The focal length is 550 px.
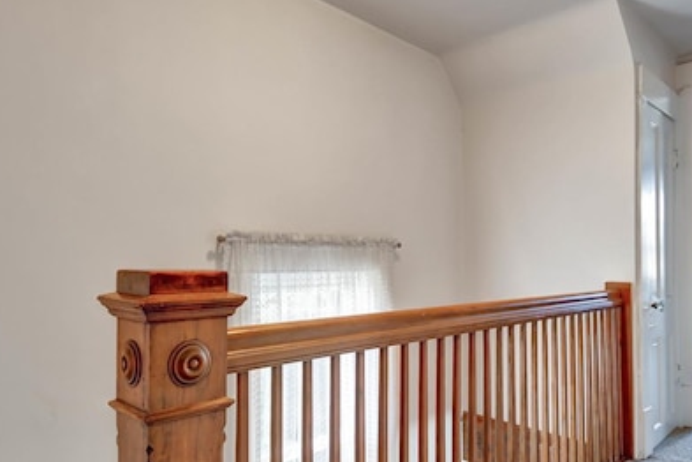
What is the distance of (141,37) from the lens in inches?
88.4

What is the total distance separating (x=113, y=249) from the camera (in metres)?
2.14

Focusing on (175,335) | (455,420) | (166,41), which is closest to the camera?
(175,335)

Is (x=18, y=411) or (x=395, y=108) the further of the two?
(x=395, y=108)

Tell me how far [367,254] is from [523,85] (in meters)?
1.45

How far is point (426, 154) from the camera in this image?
345cm

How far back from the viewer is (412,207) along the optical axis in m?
3.34

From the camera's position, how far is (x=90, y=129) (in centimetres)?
211

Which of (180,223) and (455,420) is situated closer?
(455,420)

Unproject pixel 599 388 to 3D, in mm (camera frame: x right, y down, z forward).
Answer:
(1221, 756, 2527)

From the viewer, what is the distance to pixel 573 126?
3060 mm

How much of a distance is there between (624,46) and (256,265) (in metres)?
2.18

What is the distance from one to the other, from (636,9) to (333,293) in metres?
2.16

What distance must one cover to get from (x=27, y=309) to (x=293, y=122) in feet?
4.55

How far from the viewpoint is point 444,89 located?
142 inches

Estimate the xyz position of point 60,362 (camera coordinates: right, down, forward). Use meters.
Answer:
(-0.97, 0.45, 1.99)

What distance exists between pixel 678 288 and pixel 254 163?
106 inches

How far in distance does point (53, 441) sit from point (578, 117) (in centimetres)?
290

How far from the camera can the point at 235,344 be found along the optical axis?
1.17 m

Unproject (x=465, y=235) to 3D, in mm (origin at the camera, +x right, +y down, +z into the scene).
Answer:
(814, 29, 3627)

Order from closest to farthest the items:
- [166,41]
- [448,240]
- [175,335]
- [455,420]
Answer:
[175,335]
[455,420]
[166,41]
[448,240]

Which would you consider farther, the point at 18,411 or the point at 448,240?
the point at 448,240

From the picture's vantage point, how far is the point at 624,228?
2809 millimetres
